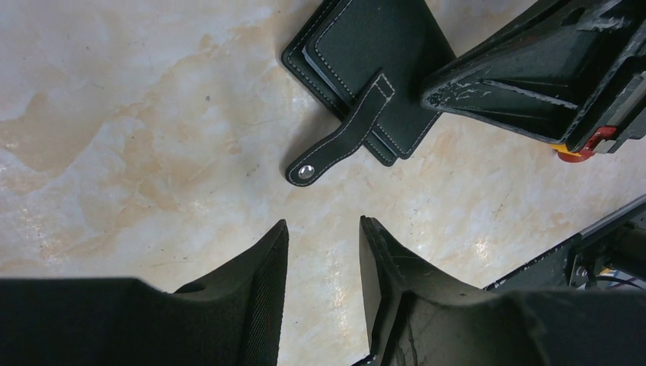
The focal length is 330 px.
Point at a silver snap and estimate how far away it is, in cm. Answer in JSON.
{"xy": [305, 171], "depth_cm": 19.3}
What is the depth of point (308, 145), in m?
0.195
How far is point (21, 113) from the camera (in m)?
0.131
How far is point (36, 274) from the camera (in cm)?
15.3
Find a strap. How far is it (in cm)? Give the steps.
Position in the image: (337, 146)
Edge pixels: (296, 186), (391, 85)
Size in pixels = √((391 - 296)² + (186 - 85)²) = 139 px
True size ≈ 8.0 cm
Depth = focal length × true size / size in pixels = 330 × 8.0 / 139 = 19.0 cm
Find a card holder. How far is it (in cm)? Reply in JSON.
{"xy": [369, 46], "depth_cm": 17.4}
